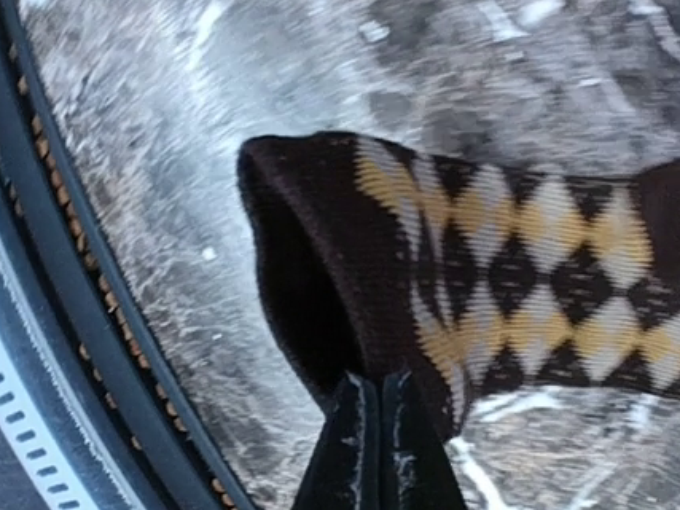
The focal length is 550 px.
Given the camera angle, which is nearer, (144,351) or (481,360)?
(481,360)

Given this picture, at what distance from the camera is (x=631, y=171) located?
0.575 feet

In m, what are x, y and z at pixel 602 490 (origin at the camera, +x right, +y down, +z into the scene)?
(0.110, 0.102, 0.200)

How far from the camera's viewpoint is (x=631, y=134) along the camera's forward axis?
0.567 feet

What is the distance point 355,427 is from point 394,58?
15.0 cm

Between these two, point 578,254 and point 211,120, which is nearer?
point 578,254

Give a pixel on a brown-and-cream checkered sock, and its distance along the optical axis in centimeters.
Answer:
[594, 260], 17.9 centimeters

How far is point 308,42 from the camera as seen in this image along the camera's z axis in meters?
0.188

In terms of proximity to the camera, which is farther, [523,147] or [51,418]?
[51,418]

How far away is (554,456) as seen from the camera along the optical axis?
0.659 feet

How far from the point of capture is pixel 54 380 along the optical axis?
0.233 metres

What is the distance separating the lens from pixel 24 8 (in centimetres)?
20.7

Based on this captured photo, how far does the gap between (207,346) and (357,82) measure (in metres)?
0.120

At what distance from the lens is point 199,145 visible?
20.3 centimetres

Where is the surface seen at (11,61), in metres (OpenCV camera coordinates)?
(-0.155, -0.087, 0.213)

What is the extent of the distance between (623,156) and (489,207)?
2.10 inches

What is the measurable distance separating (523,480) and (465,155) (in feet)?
0.441

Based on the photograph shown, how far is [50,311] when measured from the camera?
0.231 m
